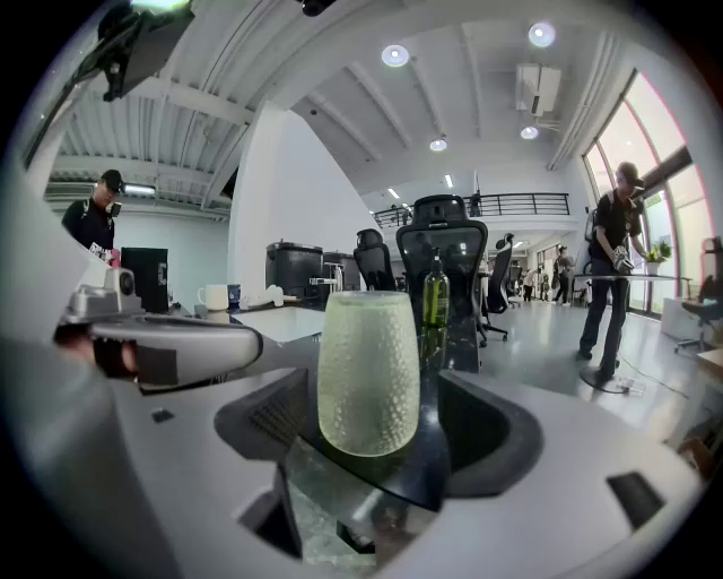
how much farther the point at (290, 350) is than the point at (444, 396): 17.1 cm
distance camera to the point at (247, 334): 9.8 cm
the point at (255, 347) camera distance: 10.0 cm
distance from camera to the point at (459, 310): 94.3 cm
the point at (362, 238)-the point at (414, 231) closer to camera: the point at (414, 231)
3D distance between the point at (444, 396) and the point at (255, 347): 11.8 cm
